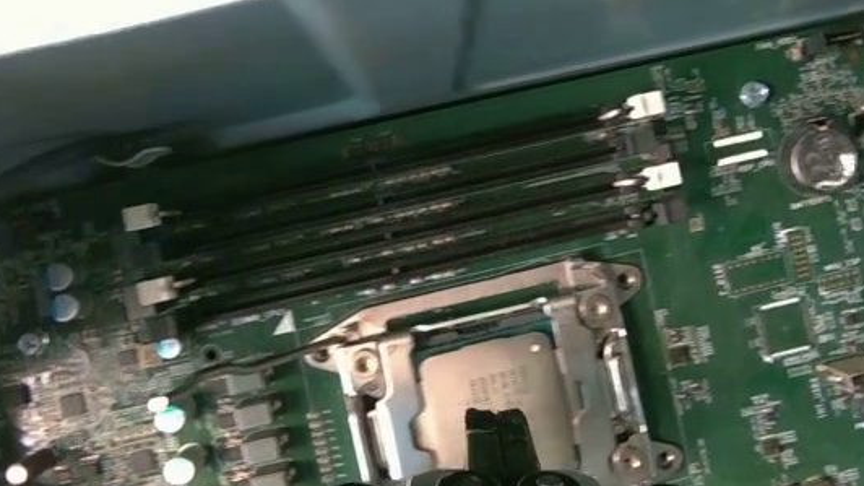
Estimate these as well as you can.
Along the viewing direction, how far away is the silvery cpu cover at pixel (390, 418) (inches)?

Maybe 7.2 in.

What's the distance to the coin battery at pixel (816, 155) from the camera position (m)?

I'd estimate 0.192 m.

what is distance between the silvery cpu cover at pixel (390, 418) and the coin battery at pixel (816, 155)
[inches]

Estimated: 5.8 in.

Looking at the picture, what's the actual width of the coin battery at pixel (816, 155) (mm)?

About 23 mm.

